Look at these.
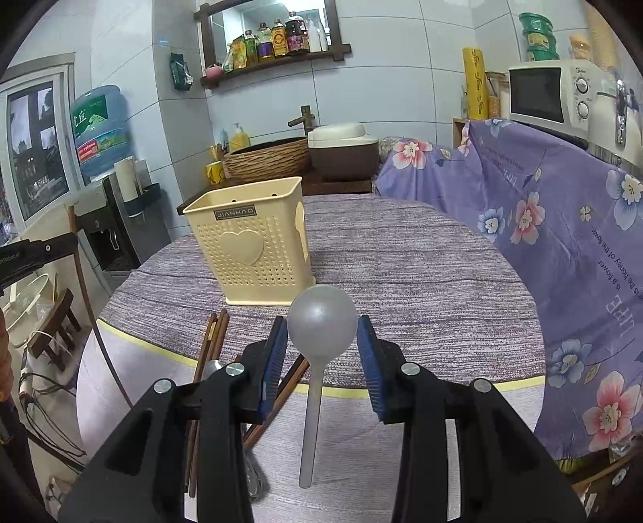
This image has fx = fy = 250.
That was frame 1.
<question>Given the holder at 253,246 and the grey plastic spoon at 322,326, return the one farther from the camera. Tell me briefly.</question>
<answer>That would be the holder.</answer>
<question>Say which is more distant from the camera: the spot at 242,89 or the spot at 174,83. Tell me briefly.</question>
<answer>Looks like the spot at 242,89.</answer>
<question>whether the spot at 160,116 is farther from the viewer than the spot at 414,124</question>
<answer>No.</answer>
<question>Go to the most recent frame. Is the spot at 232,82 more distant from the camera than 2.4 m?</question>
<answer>No.</answer>
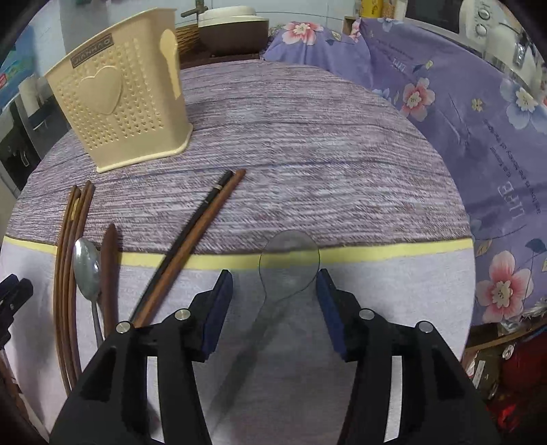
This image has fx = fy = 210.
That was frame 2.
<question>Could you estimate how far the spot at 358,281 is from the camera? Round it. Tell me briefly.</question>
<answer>Estimated at 0.12 m.</answer>
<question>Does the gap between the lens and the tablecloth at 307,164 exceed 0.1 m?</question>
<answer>Yes.</answer>
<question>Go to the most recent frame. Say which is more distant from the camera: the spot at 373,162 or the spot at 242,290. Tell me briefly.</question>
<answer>The more distant is the spot at 373,162.</answer>
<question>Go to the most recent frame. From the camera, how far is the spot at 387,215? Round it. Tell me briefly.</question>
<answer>Close to 0.15 m.</answer>
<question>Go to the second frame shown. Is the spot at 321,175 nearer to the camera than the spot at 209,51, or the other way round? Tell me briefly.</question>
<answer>The spot at 321,175 is in front.</answer>
